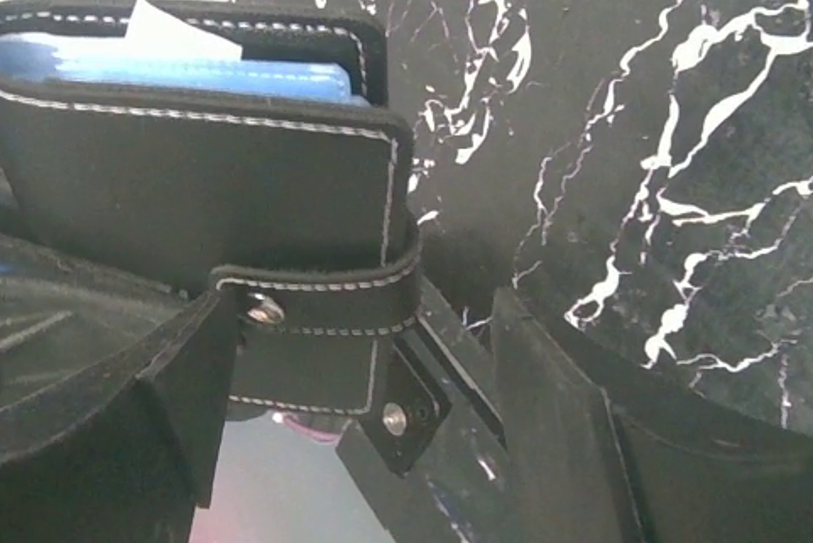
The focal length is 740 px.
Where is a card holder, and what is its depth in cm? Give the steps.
Position in the image: (205, 186)
Endpoints: (15, 197), (407, 214)
Size in the image = sqrt((407 - 15)**2 + (214 - 197)**2) = 392 px
Actual size ~ 7.3 cm
Depth = focal length * actual size / size in the image = 740 * 7.3 / 392 = 13.8 cm
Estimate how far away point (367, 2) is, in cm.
44.9
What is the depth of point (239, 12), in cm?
12.1
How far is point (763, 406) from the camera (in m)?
0.28
